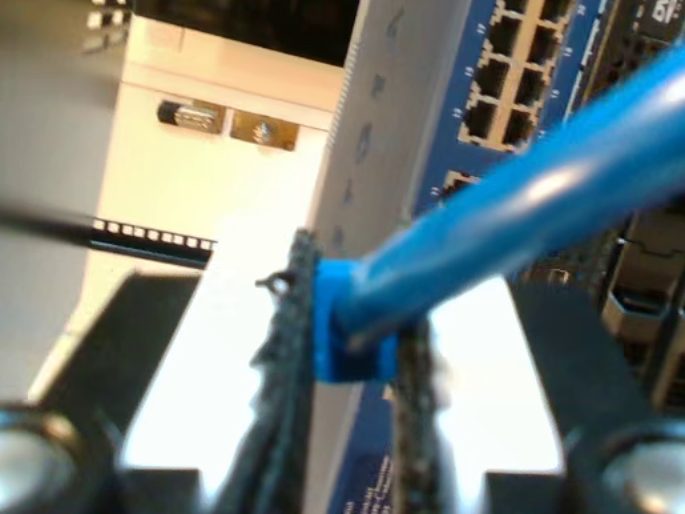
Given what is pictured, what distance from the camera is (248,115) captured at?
276.3 centimetres

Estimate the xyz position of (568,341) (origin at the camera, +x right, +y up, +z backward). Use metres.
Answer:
(0.023, -0.009, -0.082)

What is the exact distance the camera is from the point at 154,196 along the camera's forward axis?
271.7 cm

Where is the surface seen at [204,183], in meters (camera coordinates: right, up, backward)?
(-0.466, 0.249, -2.757)

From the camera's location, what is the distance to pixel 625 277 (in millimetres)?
287

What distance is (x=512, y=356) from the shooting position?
7.9 cm

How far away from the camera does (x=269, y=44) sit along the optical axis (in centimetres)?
260.0

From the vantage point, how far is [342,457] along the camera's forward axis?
1.095ft

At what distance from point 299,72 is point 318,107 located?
0.132m

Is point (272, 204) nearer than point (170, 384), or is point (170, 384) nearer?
point (170, 384)

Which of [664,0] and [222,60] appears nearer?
[664,0]

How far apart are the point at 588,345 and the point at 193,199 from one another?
2.716m

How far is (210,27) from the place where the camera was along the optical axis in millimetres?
2562

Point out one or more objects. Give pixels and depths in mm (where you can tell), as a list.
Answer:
- network switch (528, 39): 274 mm
- blue Ethernet cable (568, 185)

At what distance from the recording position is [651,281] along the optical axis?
0.949 ft

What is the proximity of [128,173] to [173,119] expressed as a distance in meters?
0.236

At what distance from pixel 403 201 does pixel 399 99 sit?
6.6cm

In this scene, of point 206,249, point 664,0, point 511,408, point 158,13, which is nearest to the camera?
point 511,408
